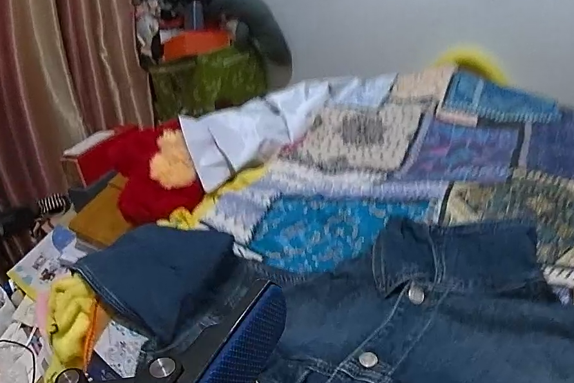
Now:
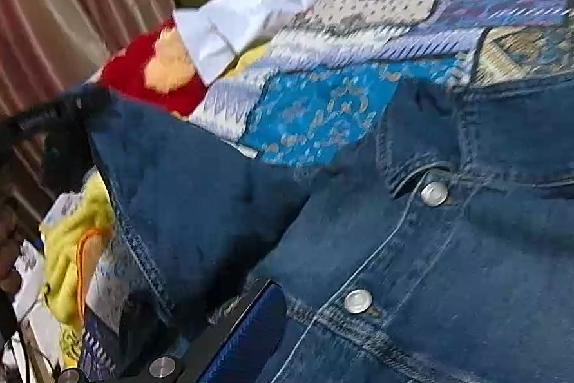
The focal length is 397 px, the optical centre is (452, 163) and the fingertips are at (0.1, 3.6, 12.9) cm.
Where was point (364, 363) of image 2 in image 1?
out of view
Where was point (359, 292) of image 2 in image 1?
[368, 354]
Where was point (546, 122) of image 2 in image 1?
[494, 250]
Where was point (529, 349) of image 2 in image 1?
out of view
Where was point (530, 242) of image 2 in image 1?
[484, 323]
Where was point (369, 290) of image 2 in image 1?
[375, 353]
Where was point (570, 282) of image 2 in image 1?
[512, 345]
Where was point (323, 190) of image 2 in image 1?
[324, 288]
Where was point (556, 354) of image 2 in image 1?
out of view
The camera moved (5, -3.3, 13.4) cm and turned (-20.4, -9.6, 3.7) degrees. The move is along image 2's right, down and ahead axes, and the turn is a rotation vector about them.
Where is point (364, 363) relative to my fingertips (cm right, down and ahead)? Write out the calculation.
In image 1: out of view, so can't triangulate
Depth by eye ≈ 20.3 cm
Right of the camera ≈ -5.0 cm
Down from the camera ≈ 11.4 cm
From the fingertips = (right, down, depth) - fingertips = (-5.0, 11.4, 20.3) - (0.1, 3.6, 12.9) = (-5.1, 7.8, 7.4) cm
Is that point where the fingertips would close? no
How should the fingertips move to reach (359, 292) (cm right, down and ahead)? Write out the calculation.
In image 1: (368, 354)
Lens distortion: too large to triangulate
Depth by eye ≈ 24.1 cm
Right of the camera ≈ -6.0 cm
Down from the camera ≈ 8.3 cm
From the fingertips = (right, down, depth) - fingertips = (-6.0, 8.3, 24.1) - (0.1, 3.6, 12.9) = (-6.1, 4.7, 11.2) cm
Is that point where the fingertips would close? no
